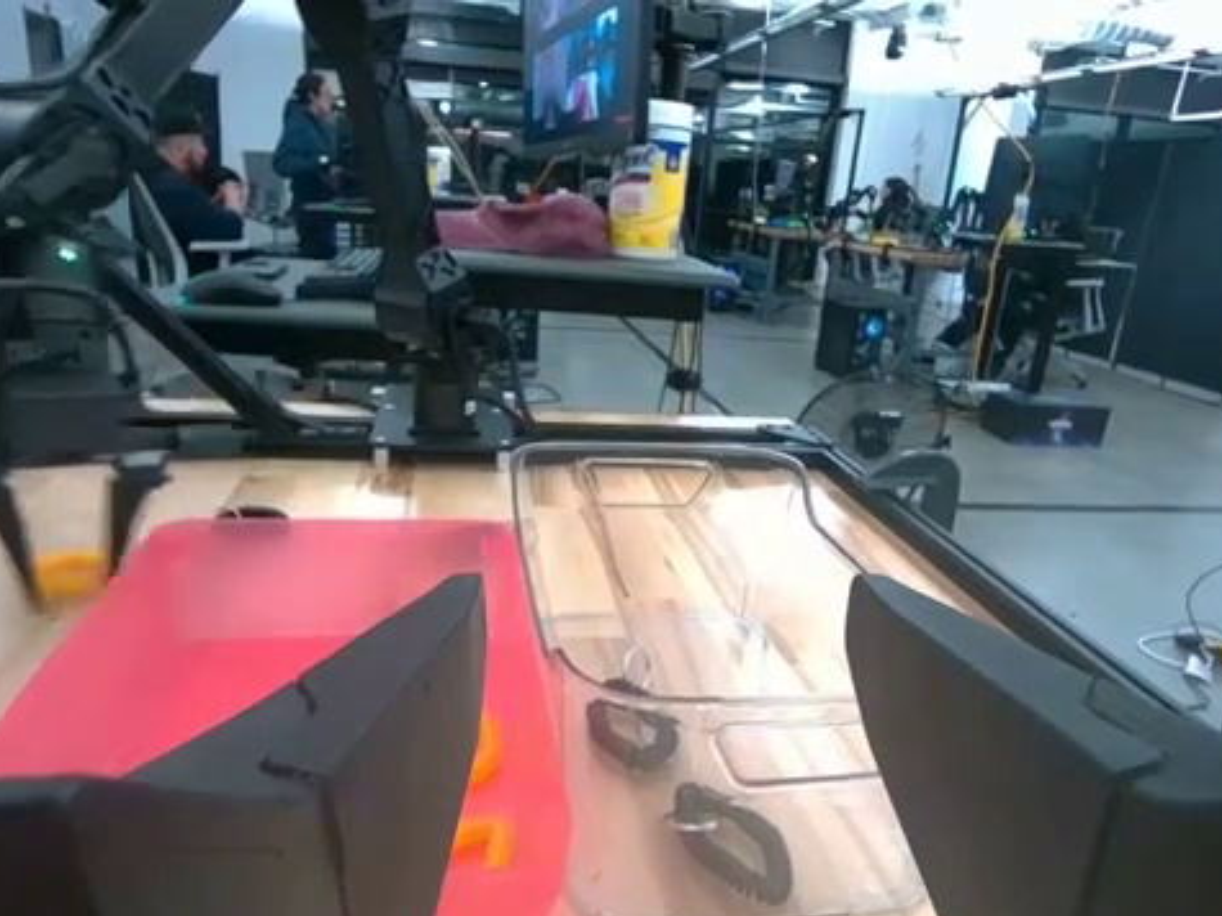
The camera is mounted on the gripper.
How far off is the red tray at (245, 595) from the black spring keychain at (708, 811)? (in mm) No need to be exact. 264
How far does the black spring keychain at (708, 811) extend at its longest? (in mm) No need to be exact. 60
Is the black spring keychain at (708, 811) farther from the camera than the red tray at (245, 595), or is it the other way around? red tray
